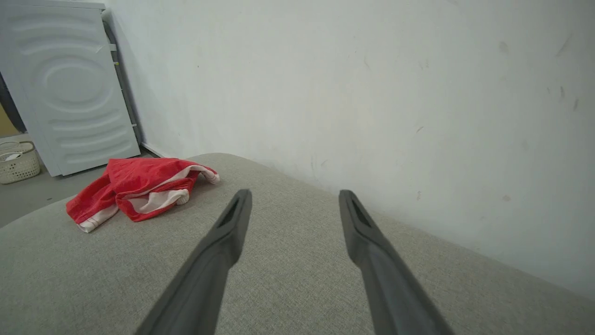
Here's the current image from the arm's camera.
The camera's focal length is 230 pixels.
The white appliance panel at column 69, row 83 is how far from the camera?
around 117.0 centimeters
The white appliance panel at column 69, row 83 and the surface at column 363, row 138: distance?
around 155.2 centimeters
I need to know: is the surface at column 267, row 133 nearer the camera than the surface at column 363, row 138 is? True or false?
false
How far away from the viewer does the surface at column 358, row 166 sit?
around 51.0 centimeters
what depth is the surface at column 388, row 290 at
around 6.4 centimeters
Camera-wise, the surface at column 451, row 276 or the surface at column 272, row 132, which is closer?
the surface at column 451, row 276
So how far is the surface at column 358, row 166 from the surface at column 272, row 132?
around 27.8 centimeters
What distance is the surface at column 104, row 61 from the camera at?
around 124.8 centimeters
